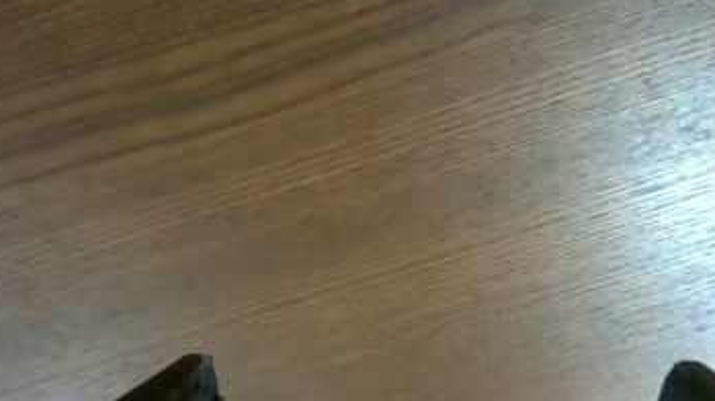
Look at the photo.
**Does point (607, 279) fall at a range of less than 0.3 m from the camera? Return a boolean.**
True

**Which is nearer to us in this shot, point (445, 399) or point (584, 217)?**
Point (584, 217)

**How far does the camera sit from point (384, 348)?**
Approximately 0.265 m

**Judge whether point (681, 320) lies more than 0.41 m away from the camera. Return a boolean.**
False

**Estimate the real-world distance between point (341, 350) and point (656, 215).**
Approximately 0.130 m

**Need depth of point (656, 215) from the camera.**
Approximately 0.236 m

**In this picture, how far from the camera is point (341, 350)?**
Approximately 0.265 m

